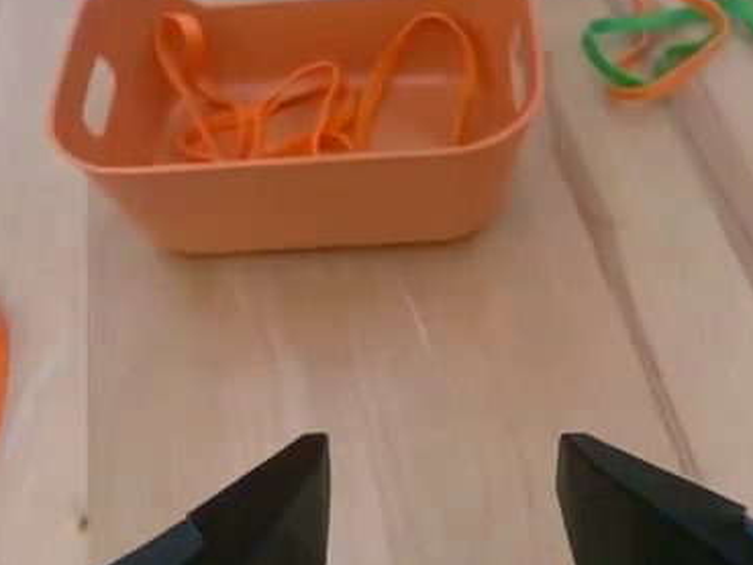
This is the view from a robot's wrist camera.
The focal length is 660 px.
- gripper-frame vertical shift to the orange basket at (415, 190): 3.4 centimetres up
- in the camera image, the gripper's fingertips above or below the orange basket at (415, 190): below
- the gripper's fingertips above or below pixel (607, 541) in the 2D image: above
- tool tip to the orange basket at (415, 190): 12.0 centimetres
